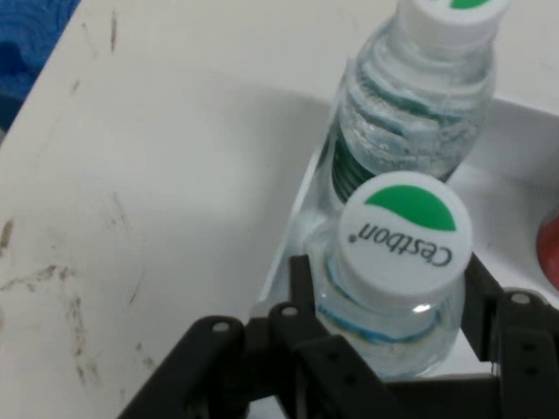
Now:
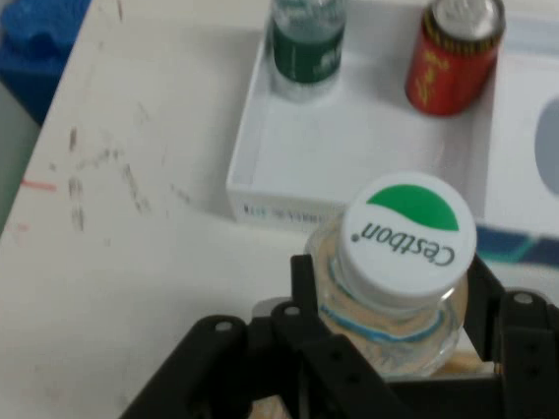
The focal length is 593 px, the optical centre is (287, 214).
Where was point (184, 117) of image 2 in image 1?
[178, 227]
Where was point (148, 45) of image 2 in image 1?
[144, 97]
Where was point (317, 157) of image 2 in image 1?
hidden
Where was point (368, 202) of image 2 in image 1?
moved
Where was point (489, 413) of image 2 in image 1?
on the gripper
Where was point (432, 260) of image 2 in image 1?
moved
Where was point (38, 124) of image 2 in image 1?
hidden
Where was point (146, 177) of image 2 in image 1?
[102, 321]
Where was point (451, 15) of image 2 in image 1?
out of view
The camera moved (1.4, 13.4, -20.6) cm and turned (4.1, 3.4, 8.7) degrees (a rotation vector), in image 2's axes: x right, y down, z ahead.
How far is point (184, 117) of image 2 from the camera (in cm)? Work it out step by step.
In image 1: (178, 227)
Lens distortion: small
Corrected for the turn = (178, 227) rotated by (-4.1, -3.4, -8.7) degrees = (147, 289)
Disparity in y = 289 - 117 = 172 px
Pixels from centre = 289 - 214 = 75 px
Depth = (focal length * move down - pixels from centre * move ahead) / disparity = (593 * 13.4 - 75 * (-20.6)) / 172 = (7946.2 - (-1545)) / 172 = 9491.2 / 172 = 55.2 cm
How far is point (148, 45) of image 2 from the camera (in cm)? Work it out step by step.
In image 1: (144, 97)
Lens distortion: small
Corrected for the turn = (144, 97) rotated by (-4.1, -3.4, -8.7) degrees = (95, 164)
Disparity in y = 164 - 45 = 119 px
Pixels from centre = 164 - 214 = -50 px
Depth = (focal length * move down - pixels from centre * move ahead) / disparity = (593 * 13.4 - (-50) * (-20.6)) / 119 = (7946.2 - 1030) / 119 = 6916.2 / 119 = 58.1 cm
